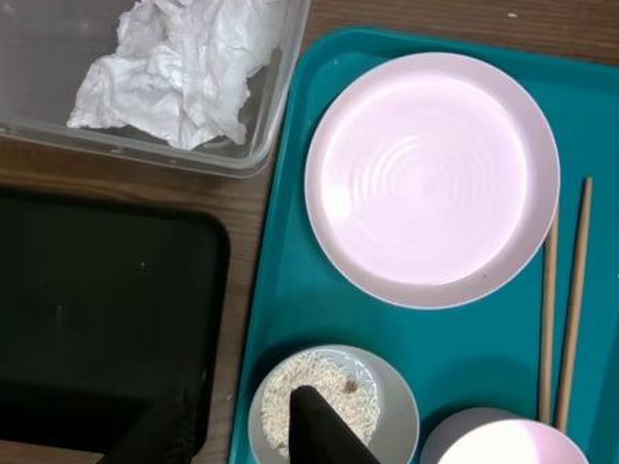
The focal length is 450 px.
if the hand moves 0.14 metres straight ahead, does it still fall short of the shallow black tray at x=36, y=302
Yes.

how far is the hand from the bowl at x=394, y=442 at the finger tips
Answer in m. Just the number.
0.285

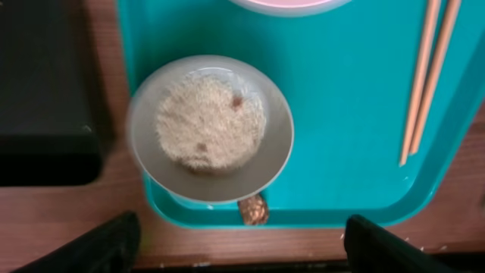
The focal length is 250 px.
if the hand moves 0.05 metres straight ahead, does it still fall short of the bowl at x=228, y=188
Yes.

